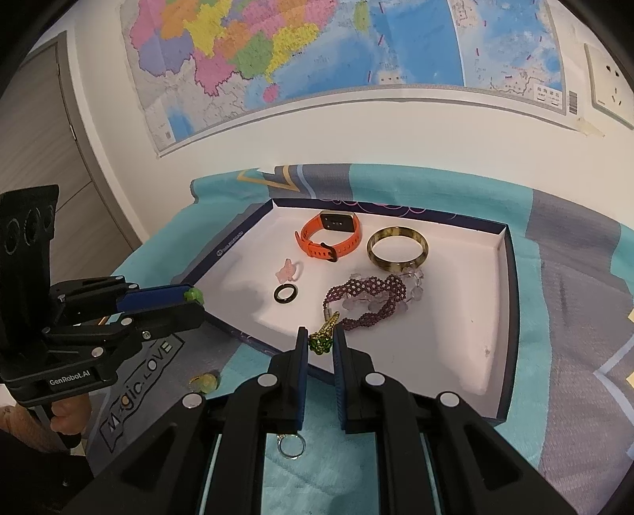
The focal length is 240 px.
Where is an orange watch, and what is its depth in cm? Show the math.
Pixel: (331, 220)
Edges: (305, 252), (357, 218)
Apparent size = sqrt((357 - 305)^2 + (252 - 218)^2) = 62 px
Real size: about 6.8 cm
Depth = focal length * real size / apparent size = 240 * 6.8 / 62 = 26.3 cm
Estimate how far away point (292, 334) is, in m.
0.194
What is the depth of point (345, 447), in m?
0.123
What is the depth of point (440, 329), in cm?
16.5
